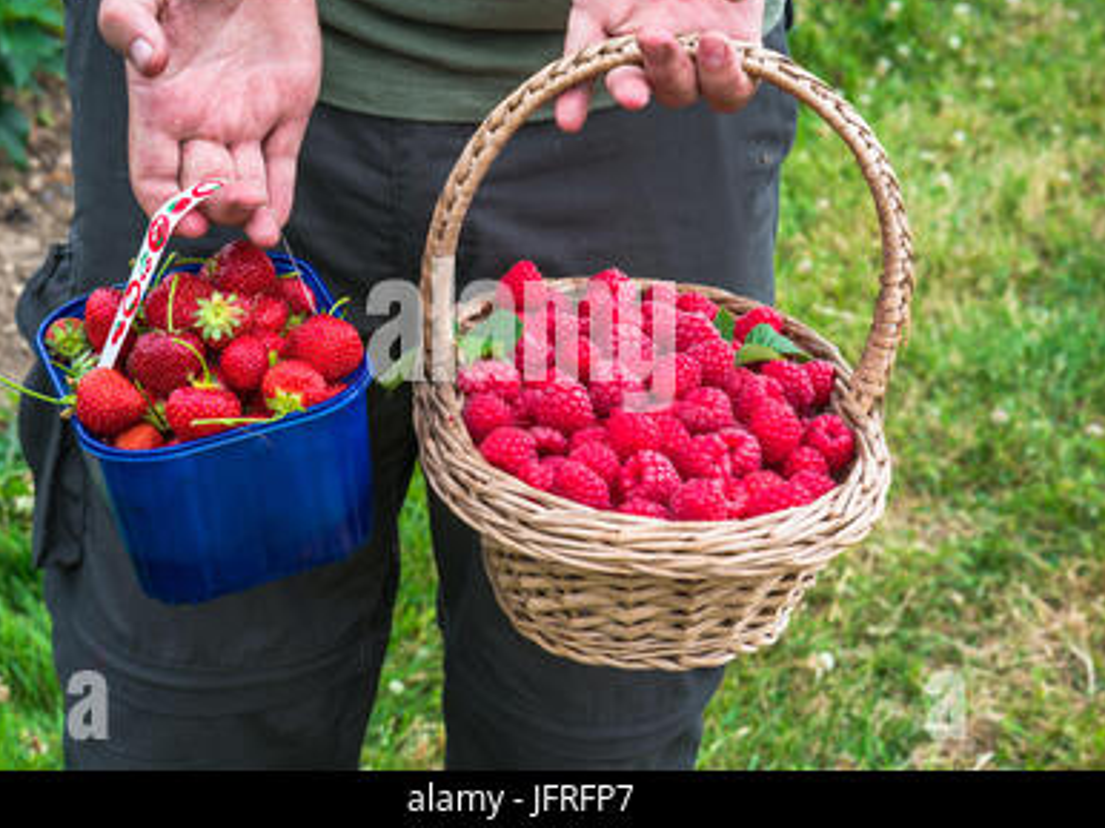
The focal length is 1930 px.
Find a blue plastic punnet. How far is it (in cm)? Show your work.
Position in the image: (239, 491)
Opposite edges: (113, 511), (367, 465)
Apparent span = sqrt((367 - 113)^2 + (511 - 465)^2) = 258 px
Physical span ≈ 13.4 cm
Depth = focal length * physical span / apparent span = 1930 * 13.4 / 258 = 100.2 cm
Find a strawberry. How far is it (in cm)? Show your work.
Position in the image: (167, 362)
Opposite edges: (130, 368), (201, 353)
Apparent span = sqrt((201 - 130)^2 + (368 - 353)^2) = 73 px
Physical span ≈ 3.8 cm
Depth = focal length * physical span / apparent span = 1930 * 3.8 / 73 = 100.5 cm
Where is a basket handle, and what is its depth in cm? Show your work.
Position in the image: (760, 70)
Opposite edges: (445, 184), (908, 224)
Apparent span = sqrt((908 - 445)^2 + (224 - 184)^2) = 465 px
Physical span ≈ 24.8 cm
Depth = focal length * physical span / apparent span = 1930 * 24.8 / 465 = 102.9 cm
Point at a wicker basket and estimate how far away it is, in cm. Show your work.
Position in the image: (628, 554)
Opposite edges: (634, 663), (691, 38)
Apparent span = sqrt((691 - 634)^2 + (663 - 38)^2) = 628 px
Physical span ≈ 32.6 cm
Depth = focal length * physical span / apparent span = 1930 * 32.6 / 628 = 100.2 cm
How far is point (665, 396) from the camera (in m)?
1.085
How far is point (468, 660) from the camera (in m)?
1.211
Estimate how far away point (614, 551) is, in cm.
96.1
